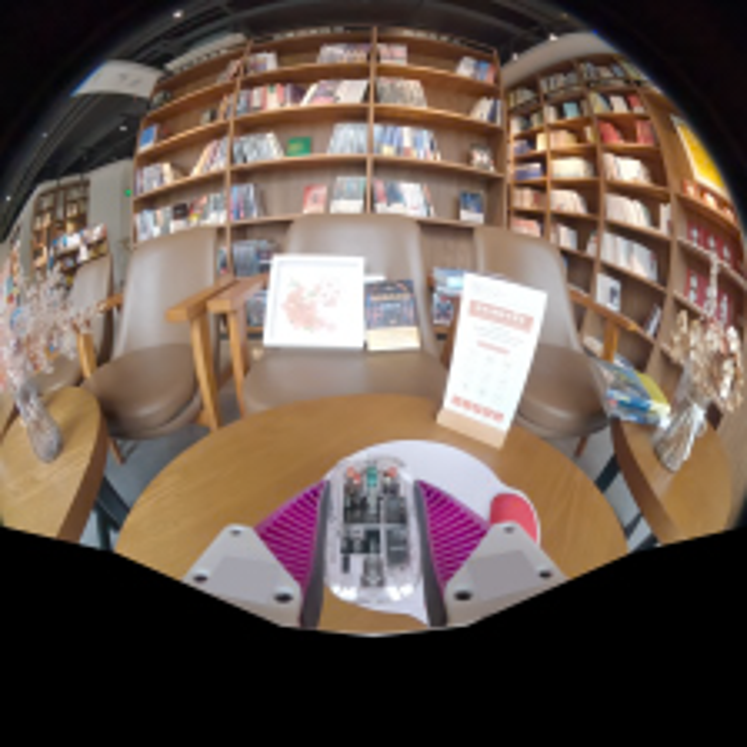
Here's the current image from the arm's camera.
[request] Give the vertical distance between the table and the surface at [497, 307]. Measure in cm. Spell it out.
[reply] Nineteen centimetres.
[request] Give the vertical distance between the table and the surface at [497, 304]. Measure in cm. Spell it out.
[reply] Nineteen centimetres.
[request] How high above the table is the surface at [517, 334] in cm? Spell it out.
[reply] Sixteen centimetres.
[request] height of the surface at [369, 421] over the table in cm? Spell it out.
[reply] Zero centimetres.
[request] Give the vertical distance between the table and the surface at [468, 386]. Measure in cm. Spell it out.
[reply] Seven centimetres.
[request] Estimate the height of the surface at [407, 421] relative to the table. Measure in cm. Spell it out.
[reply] Zero centimetres.
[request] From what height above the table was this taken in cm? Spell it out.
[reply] Twenty-seven centimetres.
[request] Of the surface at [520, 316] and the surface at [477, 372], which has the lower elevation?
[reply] The surface at [477, 372].
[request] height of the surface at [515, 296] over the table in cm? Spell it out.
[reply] Twenty-one centimetres.
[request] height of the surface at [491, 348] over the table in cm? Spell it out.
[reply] Thirteen centimetres.
